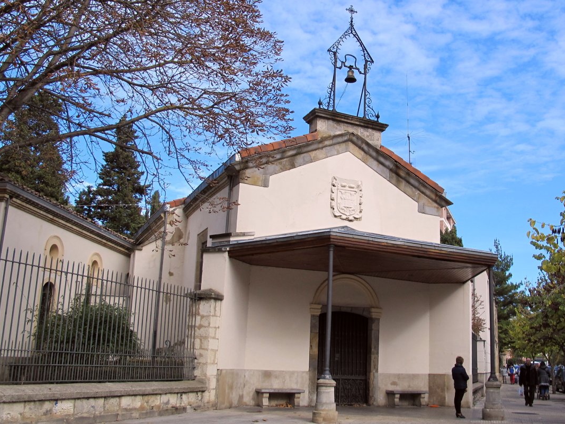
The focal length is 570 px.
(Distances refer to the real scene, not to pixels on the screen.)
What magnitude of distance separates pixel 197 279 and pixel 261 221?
143 inches

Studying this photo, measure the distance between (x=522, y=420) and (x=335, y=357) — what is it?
14.5ft

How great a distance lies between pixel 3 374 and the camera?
8.31 metres

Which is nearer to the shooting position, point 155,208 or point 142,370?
point 142,370

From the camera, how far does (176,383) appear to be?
10.9 m

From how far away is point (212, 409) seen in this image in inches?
454

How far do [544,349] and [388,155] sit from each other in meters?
18.2

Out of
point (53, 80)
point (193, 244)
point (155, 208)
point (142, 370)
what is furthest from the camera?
point (155, 208)

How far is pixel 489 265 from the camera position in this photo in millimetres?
11904

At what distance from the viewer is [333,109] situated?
15296 mm

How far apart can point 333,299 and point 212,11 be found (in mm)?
7634

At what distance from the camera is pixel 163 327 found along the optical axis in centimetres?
1263

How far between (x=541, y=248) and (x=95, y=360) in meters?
10.3

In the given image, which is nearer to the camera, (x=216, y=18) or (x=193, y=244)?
(x=216, y=18)

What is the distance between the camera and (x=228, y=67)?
29.9ft

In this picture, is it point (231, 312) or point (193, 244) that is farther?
point (193, 244)

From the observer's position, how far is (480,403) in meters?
18.2

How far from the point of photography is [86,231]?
18116mm

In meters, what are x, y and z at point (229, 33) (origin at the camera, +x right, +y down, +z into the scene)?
(-0.84, -2.83, 9.14)

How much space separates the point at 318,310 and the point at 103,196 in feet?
76.1

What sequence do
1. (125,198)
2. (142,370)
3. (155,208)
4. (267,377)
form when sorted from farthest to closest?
(125,198)
(155,208)
(267,377)
(142,370)

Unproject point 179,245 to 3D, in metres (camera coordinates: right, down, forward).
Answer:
(-3.34, 1.09, 18.58)

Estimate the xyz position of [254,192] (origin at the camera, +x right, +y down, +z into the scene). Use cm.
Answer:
(-65, -45, 1325)
